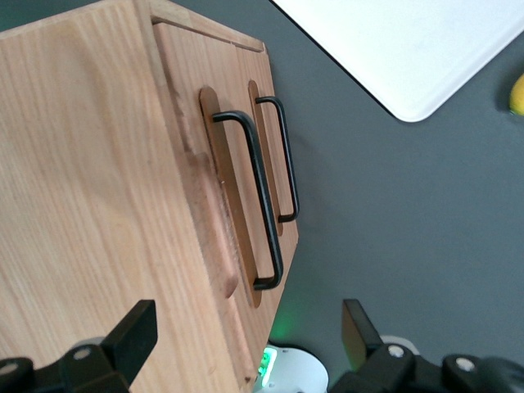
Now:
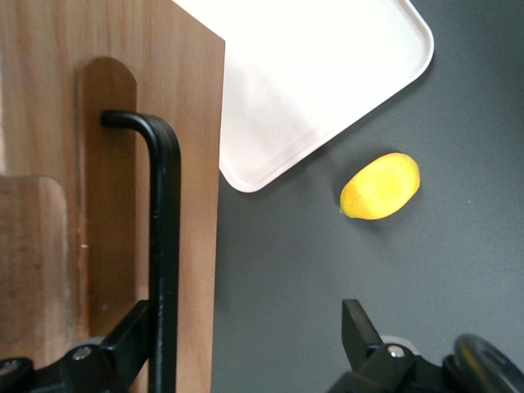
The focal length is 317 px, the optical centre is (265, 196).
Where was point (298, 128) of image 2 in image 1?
[457, 54]
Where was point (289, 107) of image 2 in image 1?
[446, 37]
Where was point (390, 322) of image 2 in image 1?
out of view
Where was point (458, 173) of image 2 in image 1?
out of view
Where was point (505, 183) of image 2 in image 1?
out of view
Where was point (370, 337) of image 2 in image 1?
on the gripper
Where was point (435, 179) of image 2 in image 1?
out of view
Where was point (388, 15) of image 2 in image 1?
out of view
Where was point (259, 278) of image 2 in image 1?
[432, 191]
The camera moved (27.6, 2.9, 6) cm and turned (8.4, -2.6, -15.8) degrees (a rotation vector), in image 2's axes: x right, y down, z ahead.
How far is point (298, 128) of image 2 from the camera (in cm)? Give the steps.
Same point in image 1: (457, 54)
Lens distortion: small
With the camera's turn undone = (457, 54) rotated by (-8.4, 2.6, 15.8) degrees = (494, 160)
Shift in x = 494 - 298 = 196 px
Pixels from centre = 494 - 265 = 229 px
Depth = (focal length * move right - pixels from centre * move ahead) / shift = (317 * 27.6 - 229 * 6) / 196 = (8749.2 - 1374) / 196 = 7375.2 / 196 = 37.6 cm
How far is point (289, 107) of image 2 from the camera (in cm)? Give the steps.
Same point in image 1: (446, 37)
Lens distortion: small
With the camera's turn undone = (446, 37) rotated by (-8.4, 2.6, 15.8) degrees = (486, 142)
Shift in x = 486 - 289 = 197 px
Pixels from centre = 486 - 265 = 221 px
Depth = (focal length * move right - pixels from centre * move ahead) / shift = (317 * 27.6 - 221 * 6) / 197 = (8749.2 - 1326) / 197 = 7423.2 / 197 = 37.7 cm
